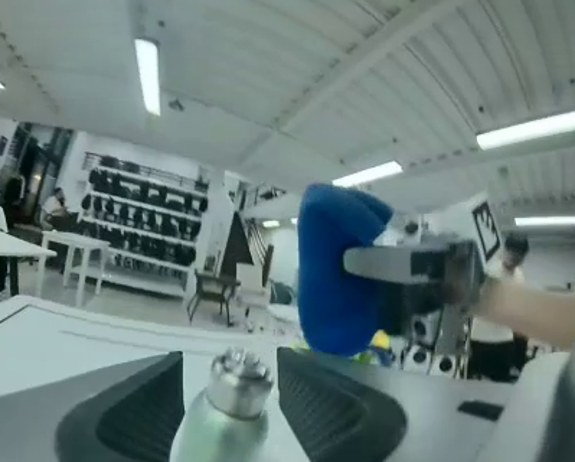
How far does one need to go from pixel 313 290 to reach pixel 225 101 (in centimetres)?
304.3

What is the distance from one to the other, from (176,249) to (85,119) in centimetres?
301.7

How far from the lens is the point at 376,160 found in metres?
3.35

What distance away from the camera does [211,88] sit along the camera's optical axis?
229.5cm

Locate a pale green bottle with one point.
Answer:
(221, 433)

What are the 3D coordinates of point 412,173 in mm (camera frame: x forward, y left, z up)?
(3227, -1931, 855)

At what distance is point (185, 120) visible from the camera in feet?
9.72

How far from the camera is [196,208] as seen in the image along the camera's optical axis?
333.4 cm

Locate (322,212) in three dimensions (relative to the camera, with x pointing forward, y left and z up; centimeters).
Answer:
(18.7, -2.9, 1.5)

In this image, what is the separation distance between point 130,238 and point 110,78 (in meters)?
2.33

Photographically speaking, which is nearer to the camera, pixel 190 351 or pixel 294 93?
pixel 190 351

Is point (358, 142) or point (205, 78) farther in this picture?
point (358, 142)

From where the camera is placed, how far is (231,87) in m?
2.28

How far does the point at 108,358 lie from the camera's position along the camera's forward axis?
0.776 feet

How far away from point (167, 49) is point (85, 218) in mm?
2561

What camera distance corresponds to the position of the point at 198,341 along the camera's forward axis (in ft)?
1.42

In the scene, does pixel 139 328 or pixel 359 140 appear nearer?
pixel 139 328

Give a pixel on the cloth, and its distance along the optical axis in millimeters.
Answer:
[337, 266], 182 millimeters

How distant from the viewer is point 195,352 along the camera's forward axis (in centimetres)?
37.7
